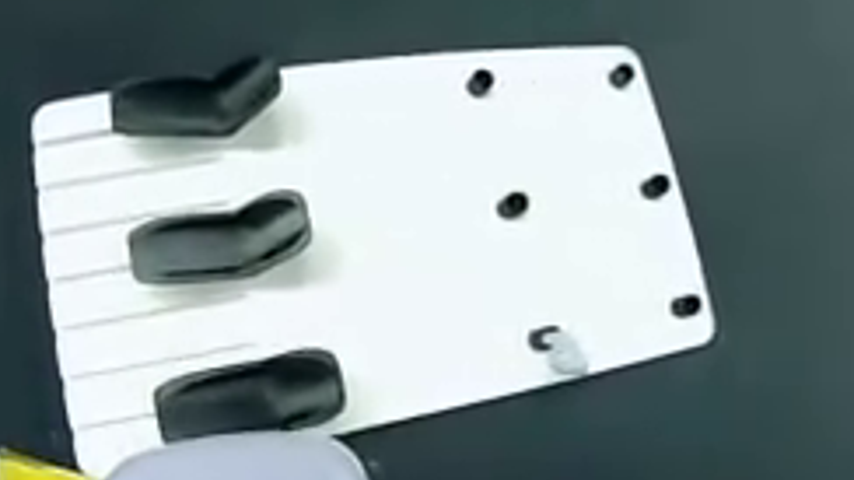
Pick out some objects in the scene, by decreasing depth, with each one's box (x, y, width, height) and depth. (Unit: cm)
- white perforated board: [32, 46, 682, 430], 32.4 cm
- black plastic handle: [112, 56, 172, 81], 27.9 cm
- black plastic handle: [130, 189, 182, 98], 27.0 cm
- black plastic handle: [154, 350, 192, 91], 26.3 cm

